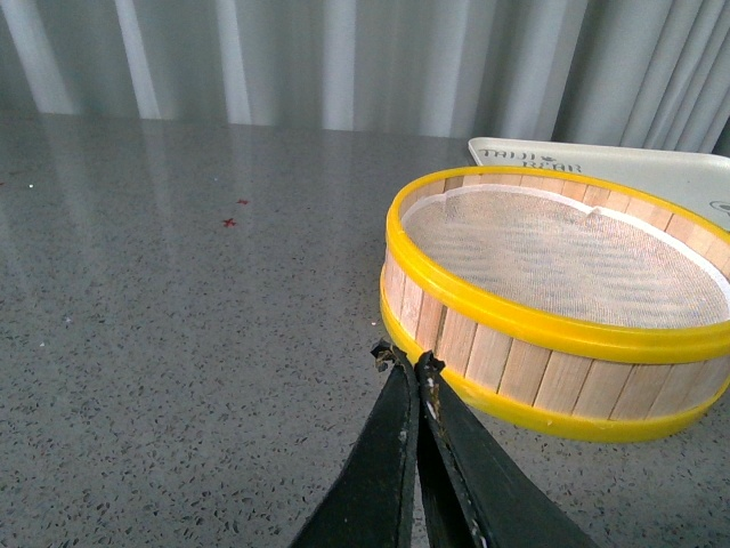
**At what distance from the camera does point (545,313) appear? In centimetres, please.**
19.9

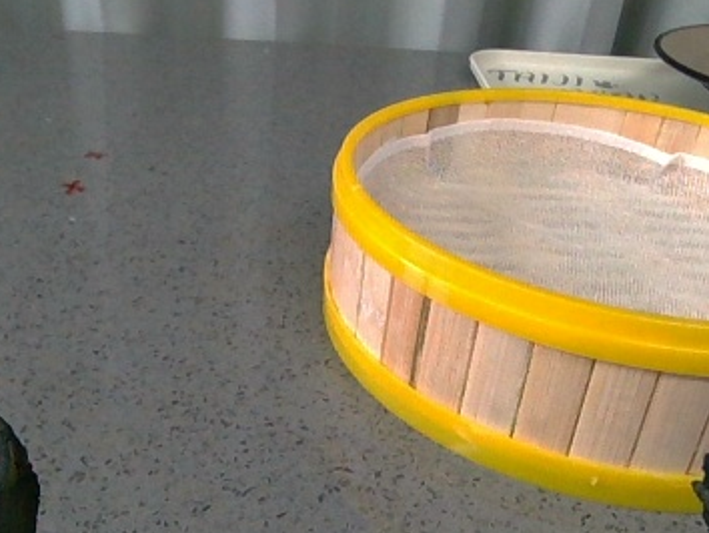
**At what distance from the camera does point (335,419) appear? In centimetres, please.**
27.7

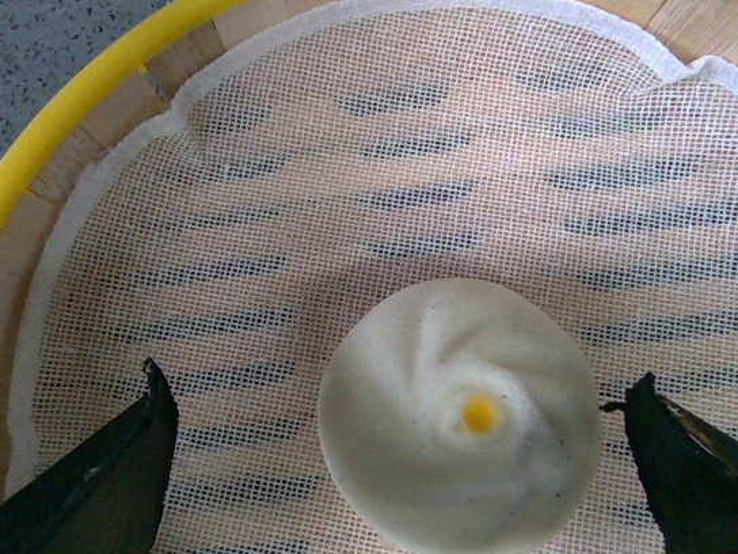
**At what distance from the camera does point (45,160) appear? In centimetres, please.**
10.3

